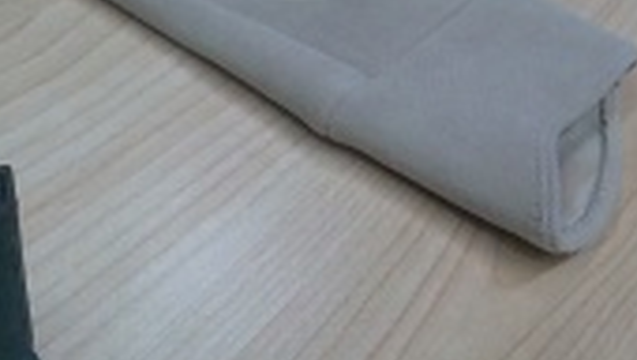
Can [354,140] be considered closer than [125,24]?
Yes

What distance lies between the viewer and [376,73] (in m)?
0.196

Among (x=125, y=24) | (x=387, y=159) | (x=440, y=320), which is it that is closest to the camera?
(x=440, y=320)

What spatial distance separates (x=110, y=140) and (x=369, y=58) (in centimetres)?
6.6

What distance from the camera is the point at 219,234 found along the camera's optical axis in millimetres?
163

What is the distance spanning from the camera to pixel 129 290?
0.494ft

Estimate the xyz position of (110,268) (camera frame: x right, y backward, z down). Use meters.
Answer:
(-0.039, -0.154, 0.016)

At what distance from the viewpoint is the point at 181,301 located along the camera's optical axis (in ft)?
0.493

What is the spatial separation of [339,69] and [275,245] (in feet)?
0.173

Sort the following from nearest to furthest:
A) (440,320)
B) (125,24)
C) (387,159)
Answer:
1. (440,320)
2. (387,159)
3. (125,24)

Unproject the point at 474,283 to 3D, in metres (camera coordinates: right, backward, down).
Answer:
(0.031, -0.162, 0.021)

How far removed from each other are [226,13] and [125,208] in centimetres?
6.7

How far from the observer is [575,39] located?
0.218 metres

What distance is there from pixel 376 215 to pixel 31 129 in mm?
76

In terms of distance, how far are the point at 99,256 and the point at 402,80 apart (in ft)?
0.271

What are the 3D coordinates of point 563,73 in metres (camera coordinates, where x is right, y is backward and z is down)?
(0.063, -0.206, -0.027)

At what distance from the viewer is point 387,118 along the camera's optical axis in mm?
184

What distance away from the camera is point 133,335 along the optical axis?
0.144 meters

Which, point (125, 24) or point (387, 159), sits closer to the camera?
point (387, 159)

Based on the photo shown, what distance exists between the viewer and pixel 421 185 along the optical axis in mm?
178

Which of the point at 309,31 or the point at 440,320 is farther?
the point at 309,31

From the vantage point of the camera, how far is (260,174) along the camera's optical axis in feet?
0.578
